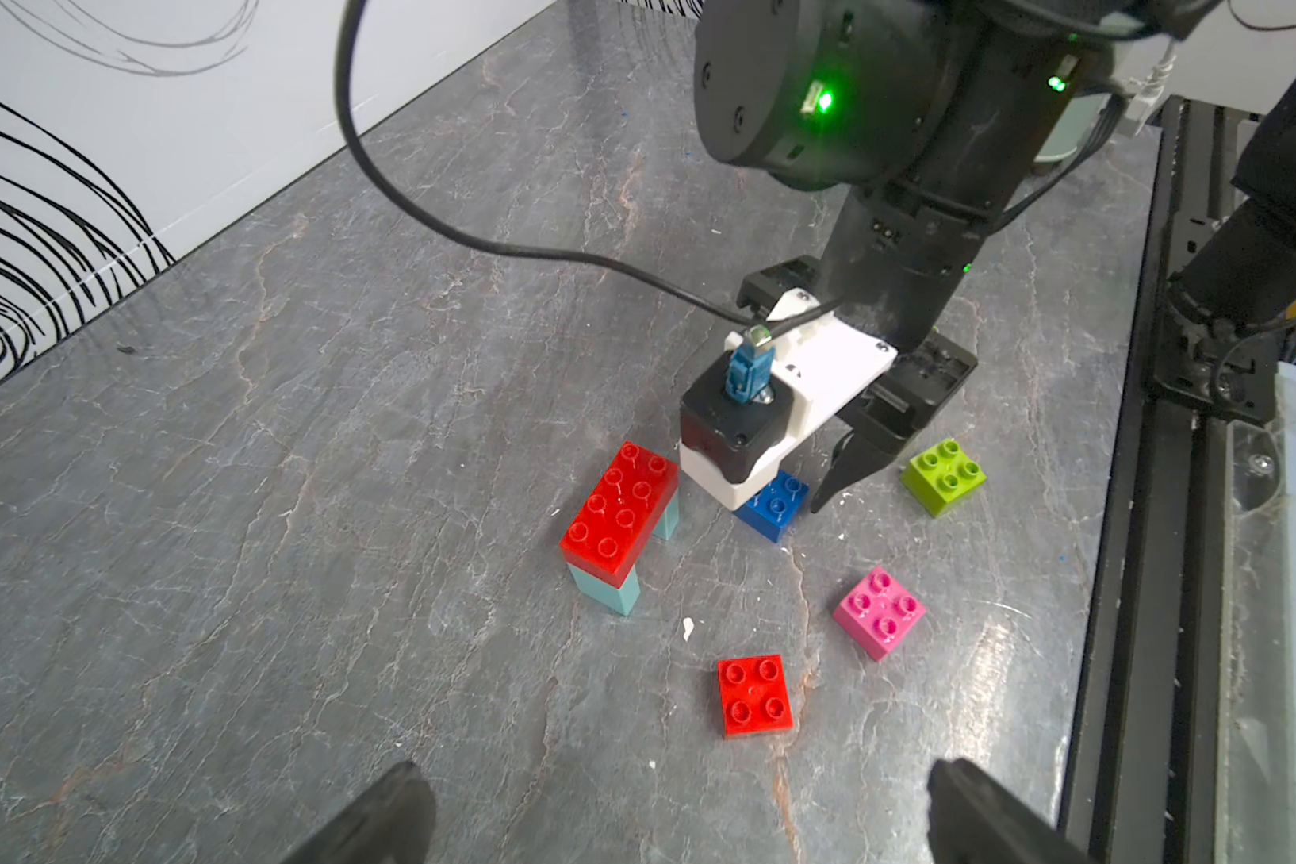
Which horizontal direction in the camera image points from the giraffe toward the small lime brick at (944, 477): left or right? right
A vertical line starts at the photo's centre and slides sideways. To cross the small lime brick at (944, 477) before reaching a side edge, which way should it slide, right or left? right
